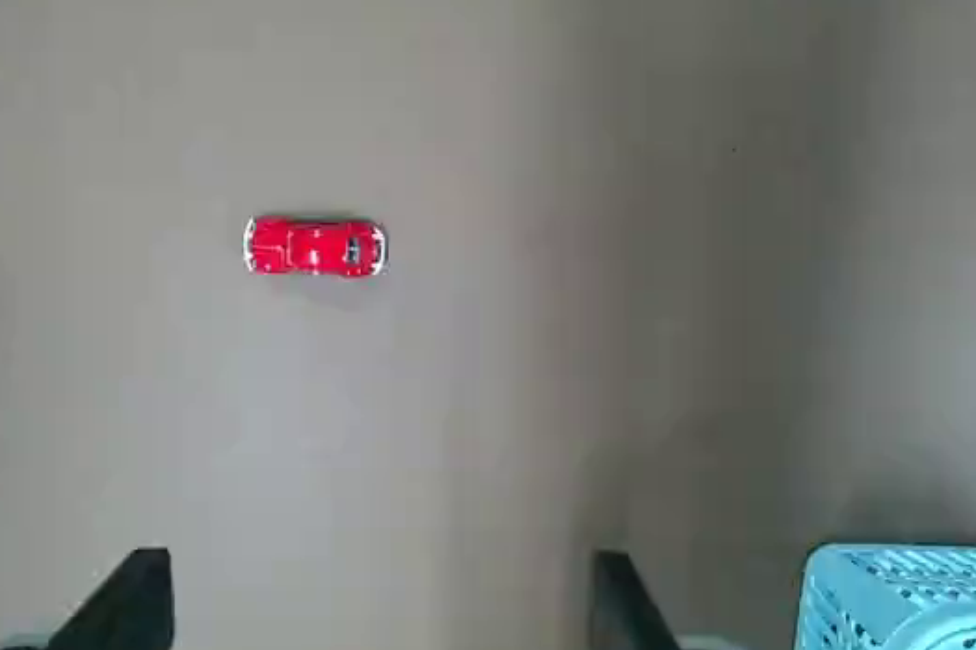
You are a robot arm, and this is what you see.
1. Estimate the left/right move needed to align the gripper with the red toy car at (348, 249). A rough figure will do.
60 millimetres to the left.
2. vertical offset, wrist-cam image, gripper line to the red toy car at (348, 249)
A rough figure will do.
60 millimetres up.
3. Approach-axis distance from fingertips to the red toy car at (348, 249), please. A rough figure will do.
440 millimetres.
